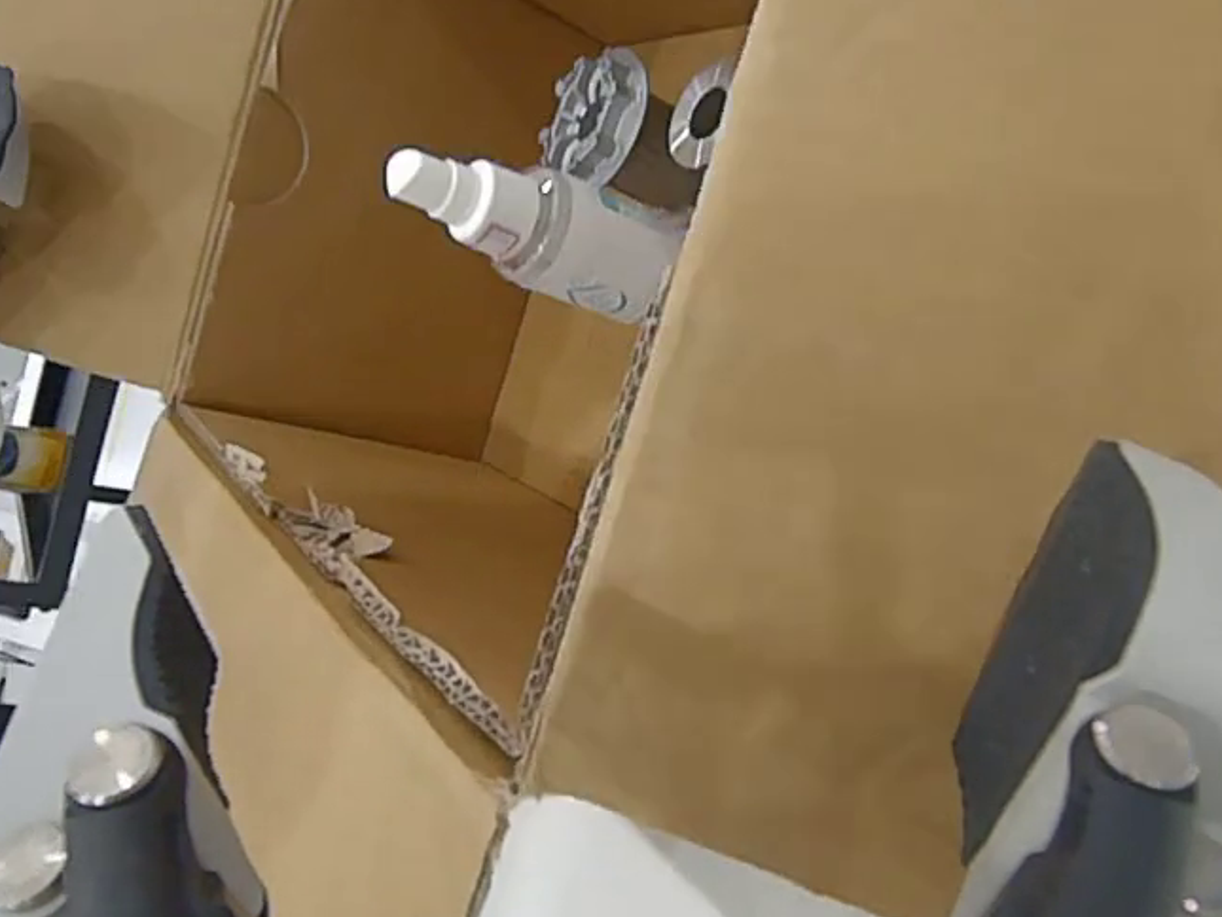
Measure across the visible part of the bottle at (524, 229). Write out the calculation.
Real span ≈ 4.0 cm
Edges: (507, 281), (546, 168)
Span in pixels = √((546 − 507)² + (281 − 168)²) = 120 px
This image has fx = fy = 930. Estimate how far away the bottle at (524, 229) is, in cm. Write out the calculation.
Depth = focal length × real span / span in pixels = 930 × 4.0 / 120 = 31.0 cm
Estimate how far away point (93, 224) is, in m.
0.389
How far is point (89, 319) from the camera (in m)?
0.395
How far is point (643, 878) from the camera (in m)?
0.357
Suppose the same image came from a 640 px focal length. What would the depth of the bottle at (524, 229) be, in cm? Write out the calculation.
Depth = focal length × real span / span in pixels = 640 × 4.0 / 120 = 21.3 cm
